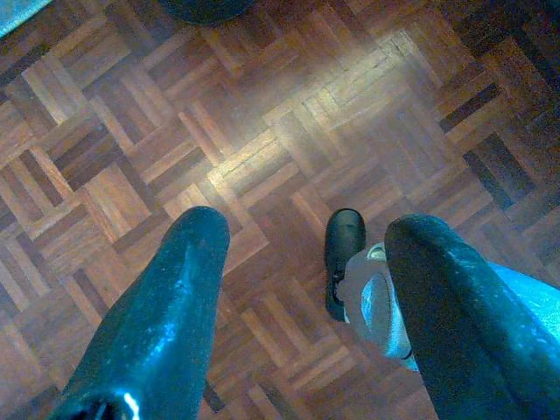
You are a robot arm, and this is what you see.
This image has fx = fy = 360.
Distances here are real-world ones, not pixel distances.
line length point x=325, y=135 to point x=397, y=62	19 cm
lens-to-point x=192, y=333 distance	6 cm
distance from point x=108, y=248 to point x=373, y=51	62 cm
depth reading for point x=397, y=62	65 cm
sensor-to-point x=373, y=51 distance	65 cm
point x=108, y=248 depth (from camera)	67 cm
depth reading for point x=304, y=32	66 cm
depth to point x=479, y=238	64 cm
